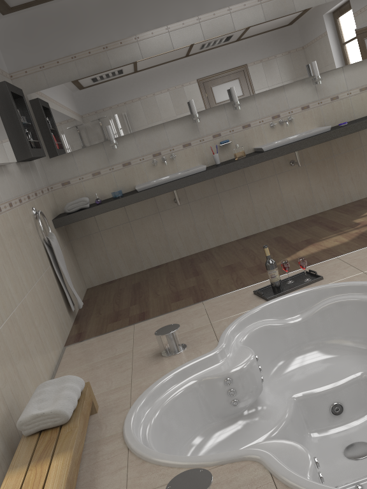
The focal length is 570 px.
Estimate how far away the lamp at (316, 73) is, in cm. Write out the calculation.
Edges: (313, 61), (318, 84)
True size ≈ 22.0 cm
Size in the image = √((318 − 313)² + (84 − 61)²) = 24 px
Distance from the camera = focal length × true size ÷ size in the image = 570 × 22.0 ÷ 24 = 522.5 cm
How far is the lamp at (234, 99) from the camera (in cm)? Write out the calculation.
Edges: (231, 87), (238, 110)
True size ≈ 22.6 cm
Size in the image = √((238 − 231)² + (110 − 87)²) = 24 px
Distance from the camera = focal length × true size ÷ size in the image = 570 × 22.6 ÷ 24 = 536.8 cm
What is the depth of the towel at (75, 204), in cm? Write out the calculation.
Edges: (64, 209), (89, 201)
True size ≈ 24.2 cm
Size in the image = √((89 − 64)² + (209 − 201)²) = 26 px
Distance from the camera = focal length × true size ÷ size in the image = 570 × 24.2 ÷ 26 = 530.5 cm
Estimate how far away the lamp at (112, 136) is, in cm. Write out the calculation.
Edges: (107, 125), (116, 148)
True size ≈ 23.2 cm
Size in the image = √((116 − 107)² + (148 − 125)²) = 25 px
Distance from the camera = focal length × true size ÷ size in the image = 570 × 23.2 ÷ 25 = 529.0 cm
